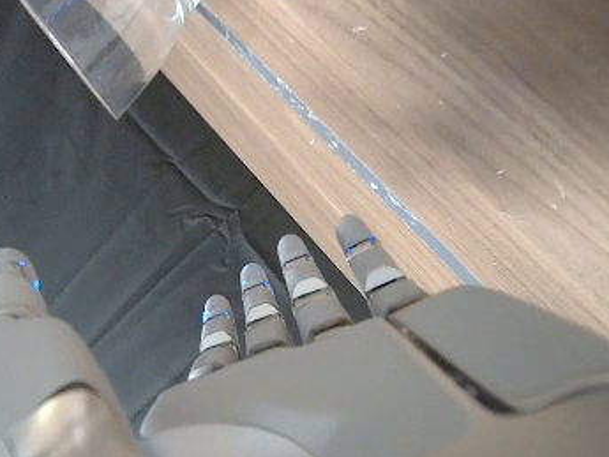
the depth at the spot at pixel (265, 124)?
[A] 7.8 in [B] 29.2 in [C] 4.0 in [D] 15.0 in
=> [D] 15.0 in
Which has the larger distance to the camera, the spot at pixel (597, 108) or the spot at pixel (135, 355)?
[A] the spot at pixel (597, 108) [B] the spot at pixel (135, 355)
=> [B] the spot at pixel (135, 355)
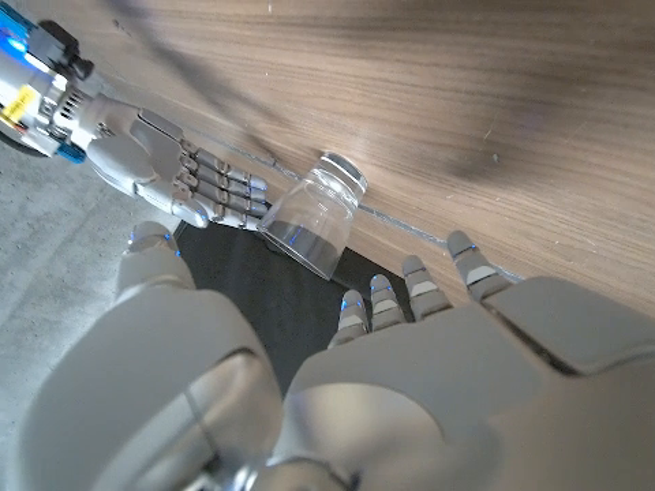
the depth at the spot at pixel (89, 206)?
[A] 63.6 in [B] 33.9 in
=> [B] 33.9 in
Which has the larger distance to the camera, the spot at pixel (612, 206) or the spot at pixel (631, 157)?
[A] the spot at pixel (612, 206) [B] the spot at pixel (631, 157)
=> [A] the spot at pixel (612, 206)
